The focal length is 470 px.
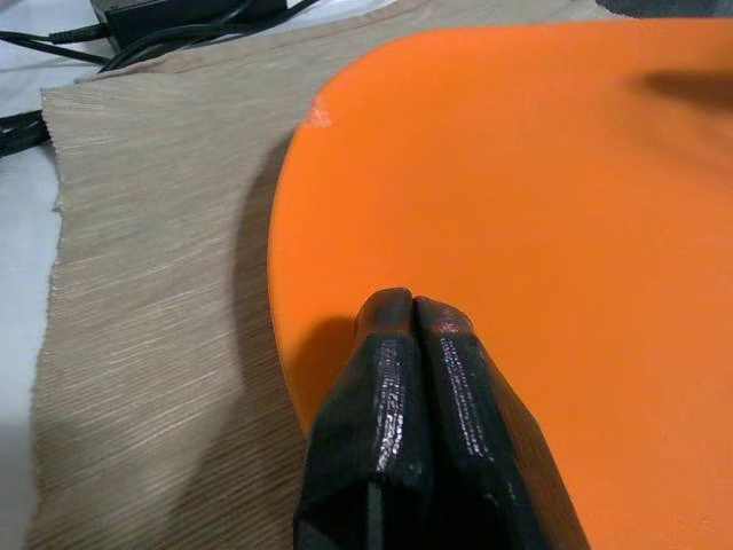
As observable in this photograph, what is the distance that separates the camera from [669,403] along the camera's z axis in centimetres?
10.3

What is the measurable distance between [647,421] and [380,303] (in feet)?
0.211

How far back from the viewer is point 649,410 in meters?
0.102

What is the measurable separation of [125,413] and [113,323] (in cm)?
3.5

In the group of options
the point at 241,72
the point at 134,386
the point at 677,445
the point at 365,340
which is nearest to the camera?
the point at 365,340

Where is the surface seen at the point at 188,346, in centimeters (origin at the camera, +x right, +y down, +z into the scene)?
(-5.2, 2.0, 13.4)

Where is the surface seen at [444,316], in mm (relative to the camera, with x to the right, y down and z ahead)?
(13, 7, 81)

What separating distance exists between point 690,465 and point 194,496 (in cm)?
10.5

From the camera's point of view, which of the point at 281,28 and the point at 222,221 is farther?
the point at 281,28

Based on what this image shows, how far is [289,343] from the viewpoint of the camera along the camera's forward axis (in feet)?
0.379

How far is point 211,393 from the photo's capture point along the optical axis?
122mm

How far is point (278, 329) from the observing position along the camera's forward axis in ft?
0.388

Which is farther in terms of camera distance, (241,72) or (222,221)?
(241,72)

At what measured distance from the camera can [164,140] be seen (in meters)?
0.224

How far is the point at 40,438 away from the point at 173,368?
3.5cm

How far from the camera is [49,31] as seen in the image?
1.097 feet

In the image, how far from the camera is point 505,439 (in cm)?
6.0

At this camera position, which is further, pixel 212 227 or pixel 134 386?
pixel 212 227

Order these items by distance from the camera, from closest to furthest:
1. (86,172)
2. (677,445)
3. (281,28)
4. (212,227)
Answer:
(677,445)
(212,227)
(86,172)
(281,28)

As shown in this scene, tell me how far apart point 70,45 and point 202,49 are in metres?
0.108

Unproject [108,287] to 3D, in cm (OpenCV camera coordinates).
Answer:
(-8.8, 0.3, 15.7)

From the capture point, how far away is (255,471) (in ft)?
0.351

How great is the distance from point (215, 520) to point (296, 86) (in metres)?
0.230
